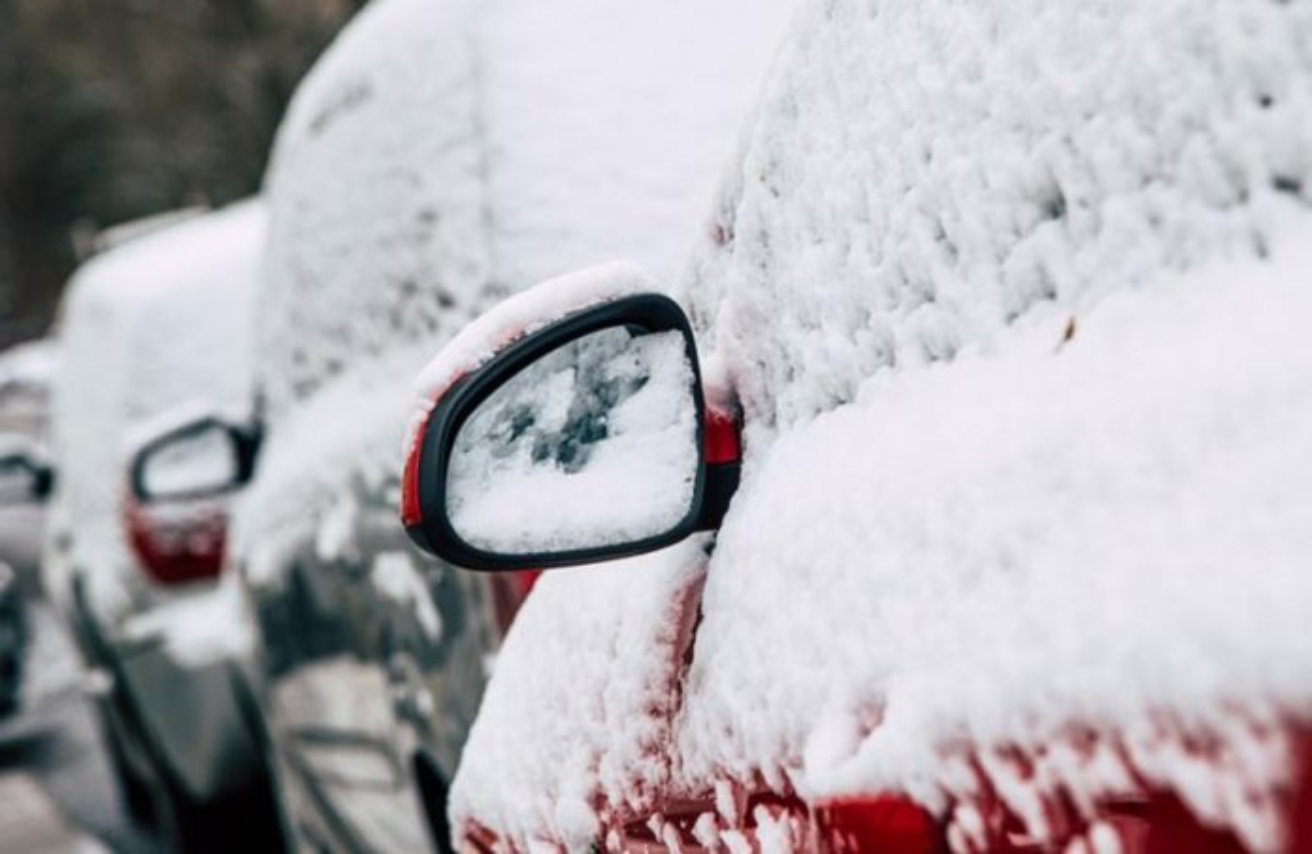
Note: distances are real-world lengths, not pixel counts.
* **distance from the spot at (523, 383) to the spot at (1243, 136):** 0.5 metres
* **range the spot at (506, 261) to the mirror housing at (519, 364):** 0.5 metres
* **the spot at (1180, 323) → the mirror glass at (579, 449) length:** 0.4 metres
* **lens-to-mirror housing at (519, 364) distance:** 1.8 metres
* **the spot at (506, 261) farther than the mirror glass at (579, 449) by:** 0.5 metres
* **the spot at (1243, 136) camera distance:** 1.5 metres
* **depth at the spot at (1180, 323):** 1.5 metres
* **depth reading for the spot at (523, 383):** 1.8 metres
